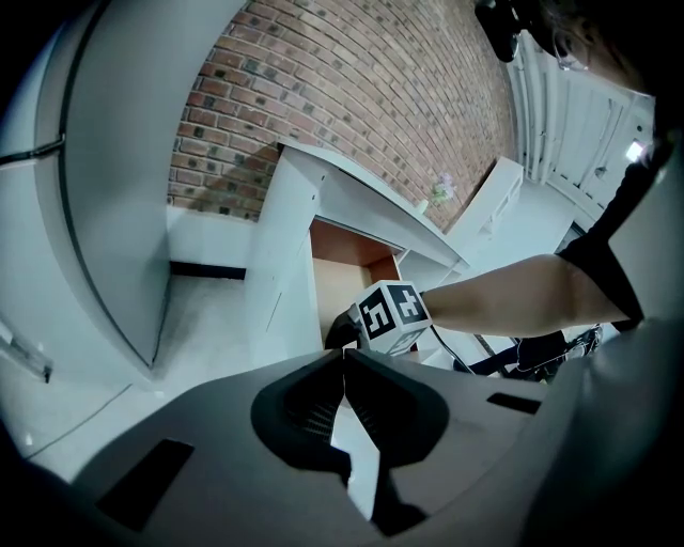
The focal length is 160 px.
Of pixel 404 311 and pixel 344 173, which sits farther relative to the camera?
pixel 344 173

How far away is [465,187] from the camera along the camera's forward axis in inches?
53.78

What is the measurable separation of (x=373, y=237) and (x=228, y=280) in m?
0.886

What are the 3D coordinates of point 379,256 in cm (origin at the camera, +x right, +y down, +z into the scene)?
(11.0, -4.2, 48.6)

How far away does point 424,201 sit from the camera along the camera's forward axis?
91.5 centimetres

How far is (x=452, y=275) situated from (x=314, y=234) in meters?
1.120

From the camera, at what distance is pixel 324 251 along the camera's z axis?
1.334ft

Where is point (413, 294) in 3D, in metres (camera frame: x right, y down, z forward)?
(0.094, 0.032, 0.210)

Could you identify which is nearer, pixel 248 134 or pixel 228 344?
pixel 248 134

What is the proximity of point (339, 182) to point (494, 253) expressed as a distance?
2.859 meters

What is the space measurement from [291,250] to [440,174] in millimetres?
1418

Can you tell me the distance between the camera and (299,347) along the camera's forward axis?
27.0cm

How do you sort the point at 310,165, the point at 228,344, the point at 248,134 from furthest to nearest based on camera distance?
the point at 228,344 > the point at 248,134 > the point at 310,165

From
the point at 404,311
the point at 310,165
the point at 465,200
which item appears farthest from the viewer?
the point at 465,200

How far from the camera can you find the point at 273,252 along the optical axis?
1.367 ft

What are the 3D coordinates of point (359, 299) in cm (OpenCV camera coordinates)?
(2.3, 4.1, 22.8)

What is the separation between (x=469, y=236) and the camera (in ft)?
4.827

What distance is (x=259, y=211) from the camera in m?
0.737

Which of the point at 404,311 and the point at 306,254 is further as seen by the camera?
the point at 306,254

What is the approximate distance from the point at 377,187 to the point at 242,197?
2.373 feet

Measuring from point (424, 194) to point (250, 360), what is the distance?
1625 mm

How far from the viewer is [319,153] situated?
186mm

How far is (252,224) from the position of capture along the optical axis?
2.453ft
